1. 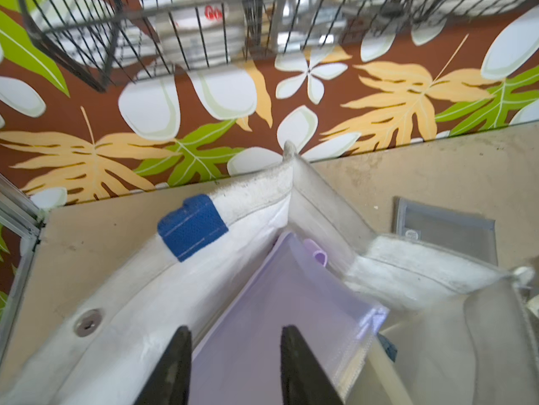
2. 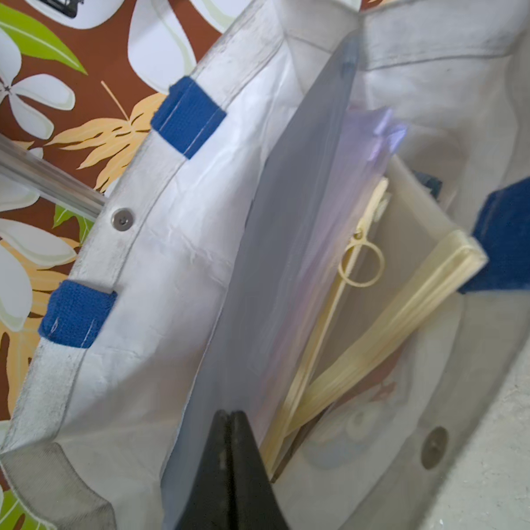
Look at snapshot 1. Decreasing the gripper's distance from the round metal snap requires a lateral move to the left.
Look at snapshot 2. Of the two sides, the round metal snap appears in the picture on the right.
